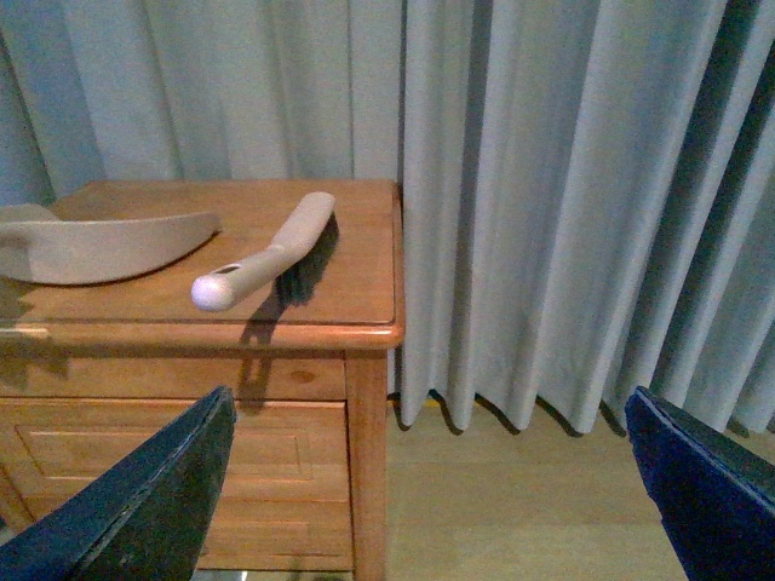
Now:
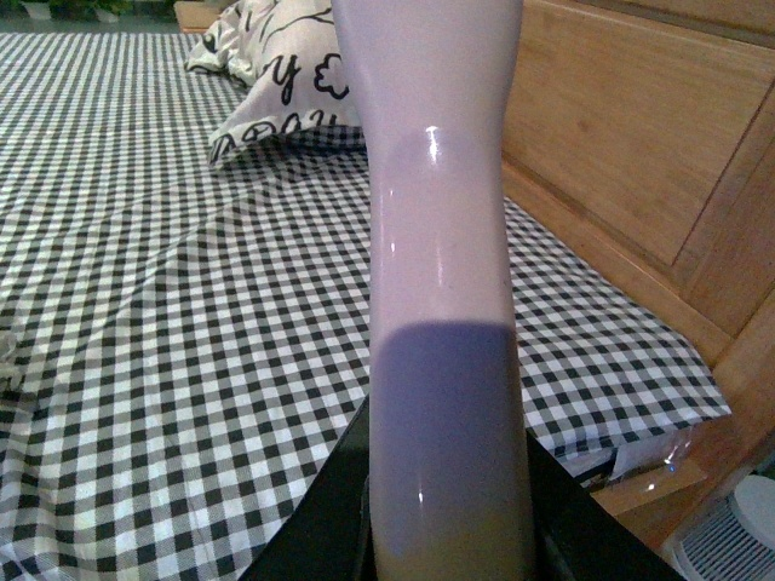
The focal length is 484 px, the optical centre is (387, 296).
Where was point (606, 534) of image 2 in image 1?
on the gripper
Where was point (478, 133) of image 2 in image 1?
moved
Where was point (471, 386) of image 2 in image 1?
moved
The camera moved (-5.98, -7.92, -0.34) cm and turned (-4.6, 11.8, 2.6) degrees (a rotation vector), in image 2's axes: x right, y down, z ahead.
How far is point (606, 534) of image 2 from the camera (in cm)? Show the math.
Same point in image 1: it moves with the camera, so can't triangulate
Depth by eye: about 6.3 cm
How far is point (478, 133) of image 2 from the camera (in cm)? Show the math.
Same point in image 1: it moved, so can't triangulate
Depth by eye: about 8.4 cm
